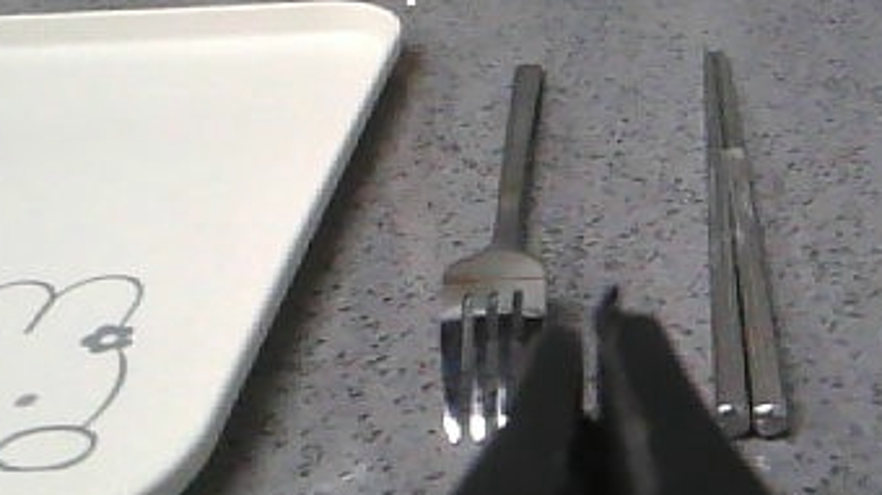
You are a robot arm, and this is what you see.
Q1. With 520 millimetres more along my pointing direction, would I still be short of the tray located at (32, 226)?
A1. No

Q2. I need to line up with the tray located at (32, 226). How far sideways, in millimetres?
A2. left 151

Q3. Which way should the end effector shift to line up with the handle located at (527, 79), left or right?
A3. left

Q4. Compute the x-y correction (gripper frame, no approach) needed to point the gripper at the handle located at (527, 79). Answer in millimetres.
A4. left 21 and down 77

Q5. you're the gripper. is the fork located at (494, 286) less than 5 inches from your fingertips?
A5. No

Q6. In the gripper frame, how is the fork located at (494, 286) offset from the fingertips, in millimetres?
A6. left 22, down 73 and forward 148

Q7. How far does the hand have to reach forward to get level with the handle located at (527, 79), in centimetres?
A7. 28.7

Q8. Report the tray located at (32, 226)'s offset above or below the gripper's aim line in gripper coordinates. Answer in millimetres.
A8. down 91

